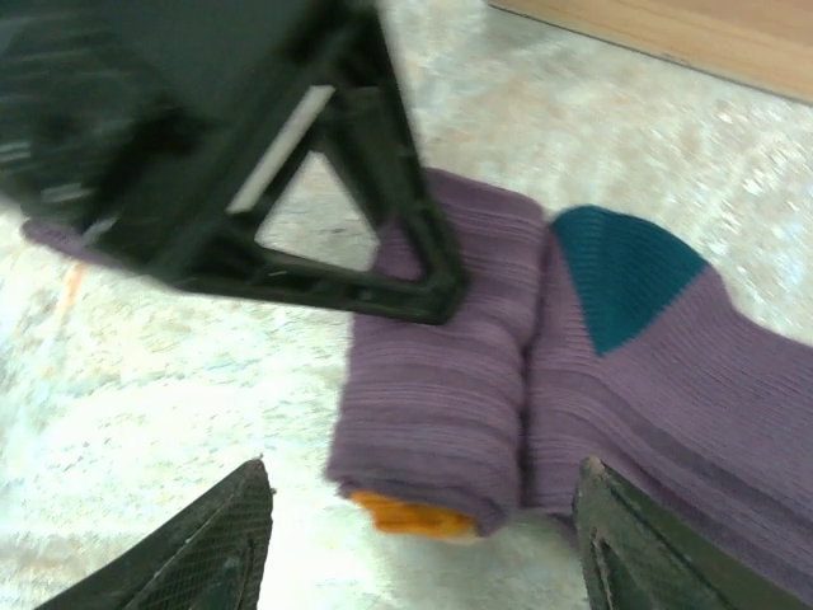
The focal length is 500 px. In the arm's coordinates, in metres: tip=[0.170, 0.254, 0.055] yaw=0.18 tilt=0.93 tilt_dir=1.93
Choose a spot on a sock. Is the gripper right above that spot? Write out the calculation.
Sock: pixel (427, 437)
Going straight down, the gripper lands at: (445, 497)
Gap right in the picture ≈ -0.004 m
Gap up in the picture ≈ 0.014 m
Picture right, in the arm's axes = (cos(yaw), sin(yaw)) = (cos(0.18), sin(0.18)) = (0.984, 0.179)
Picture up, in the arm's axes = (-sin(yaw), cos(yaw)) = (-0.179, 0.984)
Move = gap right × picture right + gap up × picture up = -0.004 × (0.984, 0.179) + 0.014 × (-0.179, 0.984) = (-0.006, 0.013) m
Goal = tip + move = (0.170, 0.254) + (-0.006, 0.013) = (0.164, 0.267) m
Distance to move = √((-0.006)² + 0.013²) = 0.014 m
Lined up (within 0.02 m)? 0.014 < 0.02, so yes
